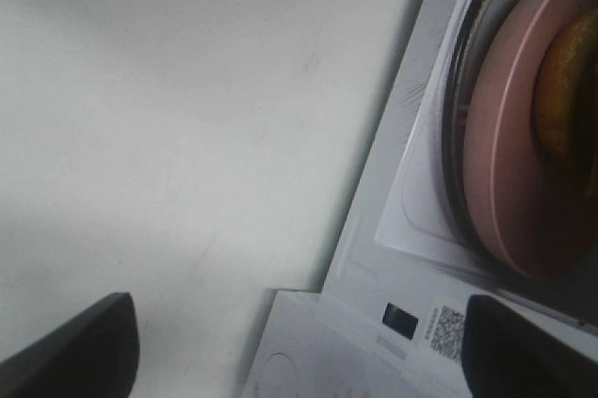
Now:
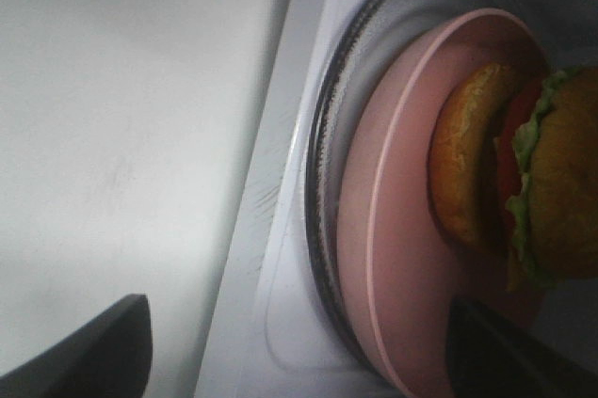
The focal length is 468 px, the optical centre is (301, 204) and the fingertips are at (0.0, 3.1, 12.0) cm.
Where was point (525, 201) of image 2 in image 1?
out of view
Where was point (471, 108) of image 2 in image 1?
[577, 42]
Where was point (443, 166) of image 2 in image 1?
[549, 86]
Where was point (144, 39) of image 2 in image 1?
out of view
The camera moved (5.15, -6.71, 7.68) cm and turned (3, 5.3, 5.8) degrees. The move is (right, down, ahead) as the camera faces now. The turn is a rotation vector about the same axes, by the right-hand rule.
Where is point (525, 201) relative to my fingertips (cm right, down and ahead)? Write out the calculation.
In image 1: out of view, so can't triangulate
Depth by eye ≈ 23.4 cm
Right of the camera = (x − centre x) × depth / focal length = (525 − 301) × 23.4 / 468 = 11.2 cm
Down from the camera = (y − centre y) × depth / focal length = (201 − 204) × 23.4 / 468 = -0.1 cm
Offset = (right, down, depth) − fingertips = (11.2, -0.1, 23.4) − (0.0, 3.1, 12.0) = (11.2, -3.2, 11.4) cm
Would the fingertips close on that exact spot? no
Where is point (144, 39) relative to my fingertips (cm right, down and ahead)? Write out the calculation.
In image 1: out of view, so can't triangulate
Depth by eye ≈ 19.7 cm
Right of the camera ≈ -6.5 cm
Down from the camera ≈ -6.8 cm
Offset = (right, down, depth) − fingertips = (-6.5, -6.8, 19.7) − (0.0, 3.1, 12.0) = (-6.5, -9.9, 7.7) cm
Would the fingertips close on that exact spot? no
